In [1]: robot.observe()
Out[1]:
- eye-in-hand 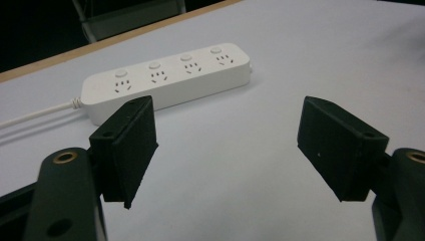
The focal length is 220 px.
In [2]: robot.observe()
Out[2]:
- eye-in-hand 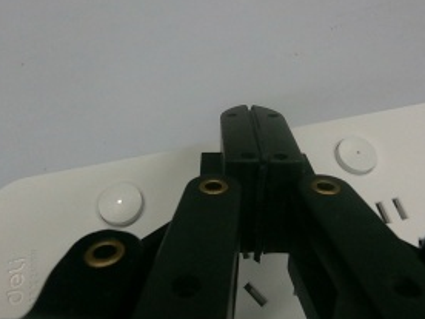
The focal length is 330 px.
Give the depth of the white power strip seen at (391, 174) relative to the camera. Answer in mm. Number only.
117
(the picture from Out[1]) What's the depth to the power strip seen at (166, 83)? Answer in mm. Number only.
246
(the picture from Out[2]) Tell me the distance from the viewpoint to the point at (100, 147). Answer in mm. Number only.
156
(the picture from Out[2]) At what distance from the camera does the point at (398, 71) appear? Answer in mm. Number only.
182
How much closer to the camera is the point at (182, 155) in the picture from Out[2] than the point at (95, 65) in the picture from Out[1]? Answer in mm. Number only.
239
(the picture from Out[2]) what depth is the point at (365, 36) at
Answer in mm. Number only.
195
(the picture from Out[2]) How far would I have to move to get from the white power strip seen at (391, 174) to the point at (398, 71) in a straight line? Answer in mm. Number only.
94
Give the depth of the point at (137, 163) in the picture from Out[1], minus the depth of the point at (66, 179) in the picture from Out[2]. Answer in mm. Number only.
-27
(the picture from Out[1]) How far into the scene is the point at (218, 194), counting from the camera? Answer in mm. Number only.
172
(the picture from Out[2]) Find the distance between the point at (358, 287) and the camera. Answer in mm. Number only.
52
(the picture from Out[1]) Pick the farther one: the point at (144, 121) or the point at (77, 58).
point at (77, 58)
